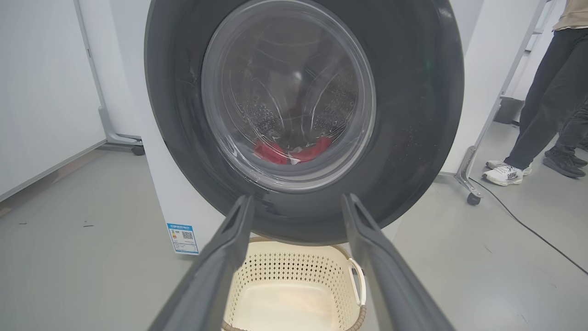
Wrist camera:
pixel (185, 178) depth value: 45.1 cm.
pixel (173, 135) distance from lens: 39.5 cm.
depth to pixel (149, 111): 39.1 cm.
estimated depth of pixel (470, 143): 100.7 cm.
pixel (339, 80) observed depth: 39.0 cm.
